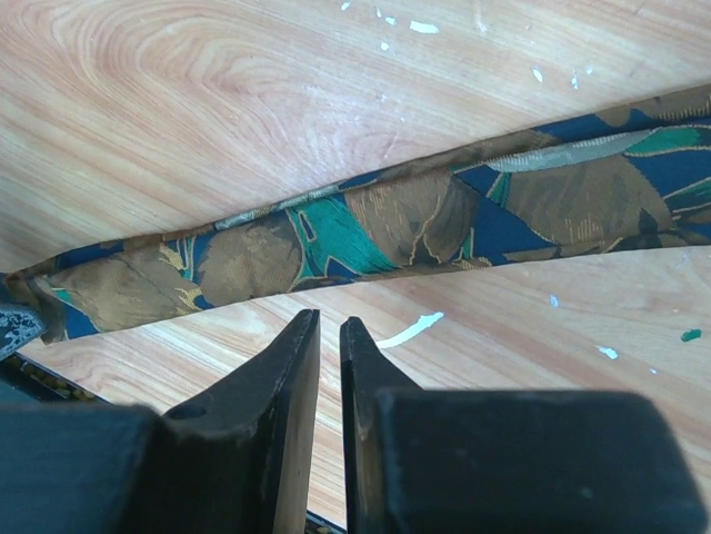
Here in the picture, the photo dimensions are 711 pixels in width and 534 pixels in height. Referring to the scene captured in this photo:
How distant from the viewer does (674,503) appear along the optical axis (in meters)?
0.030

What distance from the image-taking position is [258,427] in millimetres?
64

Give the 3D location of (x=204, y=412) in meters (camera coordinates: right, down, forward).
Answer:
(-0.023, 0.022, 0.071)

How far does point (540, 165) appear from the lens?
141mm

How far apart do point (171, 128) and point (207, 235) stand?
44mm

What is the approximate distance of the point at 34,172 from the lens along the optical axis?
0.683 ft

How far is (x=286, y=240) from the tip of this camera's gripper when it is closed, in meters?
0.040

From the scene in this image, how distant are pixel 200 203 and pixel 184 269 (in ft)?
0.091

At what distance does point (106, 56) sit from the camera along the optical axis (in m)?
0.181

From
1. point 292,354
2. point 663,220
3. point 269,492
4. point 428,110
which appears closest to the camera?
point 269,492

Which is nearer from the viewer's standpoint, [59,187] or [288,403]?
[288,403]

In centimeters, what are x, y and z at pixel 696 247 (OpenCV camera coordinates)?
(10.6, -0.6, 14.9)

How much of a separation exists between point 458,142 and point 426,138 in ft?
0.035

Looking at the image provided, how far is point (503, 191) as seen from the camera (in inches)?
5.70

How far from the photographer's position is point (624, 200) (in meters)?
0.135

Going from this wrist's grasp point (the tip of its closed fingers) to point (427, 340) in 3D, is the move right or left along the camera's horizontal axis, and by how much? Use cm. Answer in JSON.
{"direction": "right", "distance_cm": 3.6}

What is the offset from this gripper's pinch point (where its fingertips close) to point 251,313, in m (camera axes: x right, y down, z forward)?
(-0.036, 0.002, 0.052)

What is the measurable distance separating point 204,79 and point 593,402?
0.176 metres

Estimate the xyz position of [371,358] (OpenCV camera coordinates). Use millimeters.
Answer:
(3, 19, 102)

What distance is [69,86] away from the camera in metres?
0.190

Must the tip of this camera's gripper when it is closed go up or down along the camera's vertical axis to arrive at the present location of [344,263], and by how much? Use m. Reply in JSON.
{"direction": "up", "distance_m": 0.019}

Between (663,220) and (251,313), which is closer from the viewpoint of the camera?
(663,220)

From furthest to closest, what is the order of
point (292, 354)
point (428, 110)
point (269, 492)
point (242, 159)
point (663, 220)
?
point (242, 159) > point (428, 110) > point (663, 220) > point (292, 354) > point (269, 492)

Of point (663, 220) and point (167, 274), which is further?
point (167, 274)

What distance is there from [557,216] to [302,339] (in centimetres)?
8.4

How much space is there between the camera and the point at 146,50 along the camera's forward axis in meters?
0.176

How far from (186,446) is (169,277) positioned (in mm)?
156
